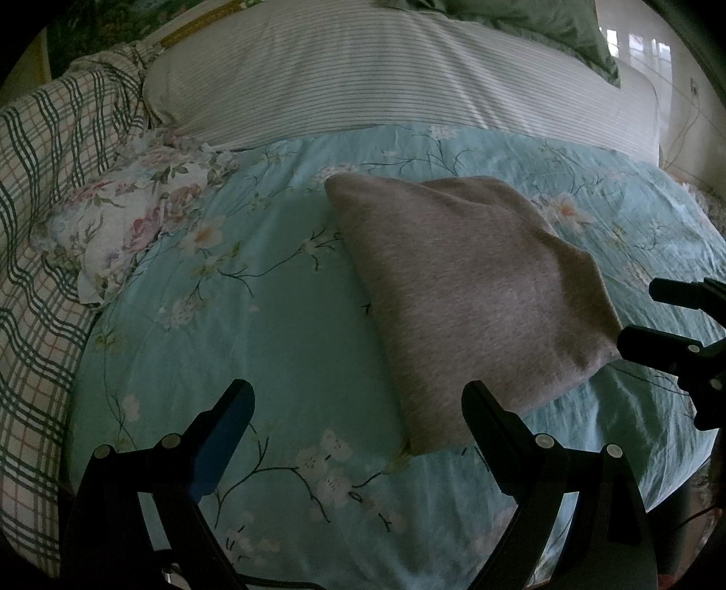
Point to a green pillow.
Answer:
(544, 27)

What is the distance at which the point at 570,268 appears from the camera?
0.213 m

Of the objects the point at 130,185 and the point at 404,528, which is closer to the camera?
the point at 404,528

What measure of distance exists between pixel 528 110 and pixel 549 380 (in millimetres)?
579

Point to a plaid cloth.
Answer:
(50, 190)

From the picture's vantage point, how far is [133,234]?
34.9 cm

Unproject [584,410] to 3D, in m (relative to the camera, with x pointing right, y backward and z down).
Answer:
(0.193, -0.166, 0.091)

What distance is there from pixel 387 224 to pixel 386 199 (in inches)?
1.67

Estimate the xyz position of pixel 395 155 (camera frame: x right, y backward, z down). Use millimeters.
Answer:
(69, -436, -254)

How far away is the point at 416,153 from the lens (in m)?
0.434

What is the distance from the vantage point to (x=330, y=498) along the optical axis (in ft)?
0.530

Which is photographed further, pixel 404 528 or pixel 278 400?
pixel 278 400

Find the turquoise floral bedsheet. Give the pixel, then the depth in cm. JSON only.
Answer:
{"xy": [254, 317], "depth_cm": 27.5}

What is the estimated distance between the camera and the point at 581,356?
17.4cm

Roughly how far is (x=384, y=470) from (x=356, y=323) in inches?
5.17

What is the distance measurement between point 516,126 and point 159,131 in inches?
32.28

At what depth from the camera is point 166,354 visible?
0.840ft

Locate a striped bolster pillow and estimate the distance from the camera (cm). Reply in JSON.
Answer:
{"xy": [385, 77], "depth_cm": 40.2}

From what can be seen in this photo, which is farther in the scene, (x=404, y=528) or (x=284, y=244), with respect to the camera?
(x=284, y=244)

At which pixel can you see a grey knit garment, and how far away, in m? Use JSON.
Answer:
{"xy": [472, 290], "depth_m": 0.220}

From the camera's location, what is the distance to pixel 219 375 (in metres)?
0.236

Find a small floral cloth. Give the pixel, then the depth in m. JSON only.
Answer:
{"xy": [136, 218], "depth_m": 0.353}

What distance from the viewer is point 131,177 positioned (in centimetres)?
36.1
